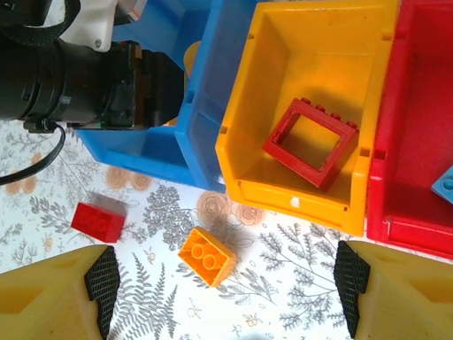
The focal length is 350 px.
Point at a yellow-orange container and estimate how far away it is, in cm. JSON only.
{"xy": [308, 48], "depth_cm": 35.1}
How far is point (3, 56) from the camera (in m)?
0.184
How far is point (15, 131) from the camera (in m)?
0.574
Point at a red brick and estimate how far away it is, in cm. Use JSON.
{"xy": [97, 221], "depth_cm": 40.3}
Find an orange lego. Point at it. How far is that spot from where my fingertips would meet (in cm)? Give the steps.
Where the fingertips would meet: at (226, 258), depth ≈ 9.3 cm
Orange lego: at (209, 255), depth ≈ 31.6 cm
Ahead = object depth - fingertip depth = 31.6 - 9.3 = 22.3 cm
Right of the fingertips ≈ -1.3 cm
Down from the fingertips ≈ 8.2 cm
Distance = √(ahead² + right² + down²) = √(22.3² + (-1.3)² + 8.2²) = 23.8 cm
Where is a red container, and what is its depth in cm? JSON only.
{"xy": [432, 74], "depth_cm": 30.0}
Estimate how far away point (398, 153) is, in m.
0.287
